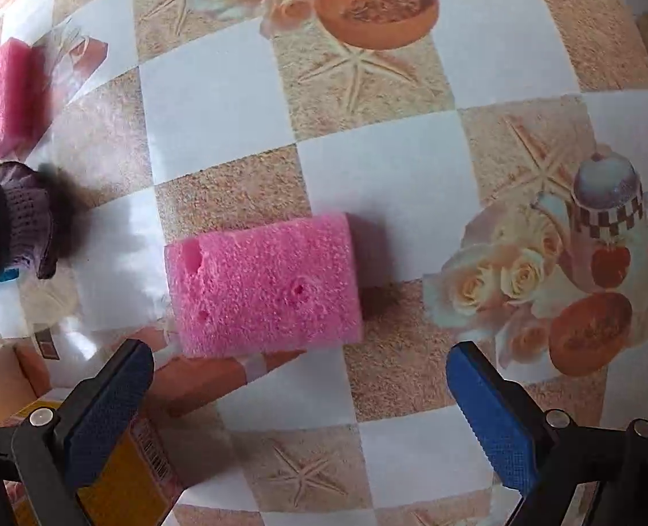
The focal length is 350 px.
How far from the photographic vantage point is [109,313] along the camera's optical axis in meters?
0.158

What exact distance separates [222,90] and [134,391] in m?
0.123

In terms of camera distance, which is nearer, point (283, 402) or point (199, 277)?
point (199, 277)

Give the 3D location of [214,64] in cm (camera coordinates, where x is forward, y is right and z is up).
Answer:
(13.1, -4.7, 8.6)

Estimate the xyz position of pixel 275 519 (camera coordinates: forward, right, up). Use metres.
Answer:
(0.171, -0.026, -0.156)

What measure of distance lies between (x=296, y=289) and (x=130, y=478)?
13.6 centimetres

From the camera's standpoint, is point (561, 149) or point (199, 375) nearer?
point (561, 149)

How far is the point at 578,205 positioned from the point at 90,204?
232 millimetres

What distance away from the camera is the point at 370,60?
4.93 inches

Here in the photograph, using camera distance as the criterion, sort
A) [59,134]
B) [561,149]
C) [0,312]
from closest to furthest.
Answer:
[561,149] → [59,134] → [0,312]

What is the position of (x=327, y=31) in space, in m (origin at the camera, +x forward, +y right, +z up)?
(0.124, 0.003, 0.096)

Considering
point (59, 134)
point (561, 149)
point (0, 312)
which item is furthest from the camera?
point (0, 312)

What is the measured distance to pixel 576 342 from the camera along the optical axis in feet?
0.442

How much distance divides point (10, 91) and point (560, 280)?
30.6cm

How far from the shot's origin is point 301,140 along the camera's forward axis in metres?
0.134

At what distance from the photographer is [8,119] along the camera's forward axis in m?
0.128

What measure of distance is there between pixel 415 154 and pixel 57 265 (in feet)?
0.633

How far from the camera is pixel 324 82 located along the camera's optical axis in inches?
5.07

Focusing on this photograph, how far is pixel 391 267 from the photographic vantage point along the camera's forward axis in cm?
13.9

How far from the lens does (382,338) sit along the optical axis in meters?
0.145

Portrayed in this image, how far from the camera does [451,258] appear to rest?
0.136m

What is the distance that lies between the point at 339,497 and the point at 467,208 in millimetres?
159
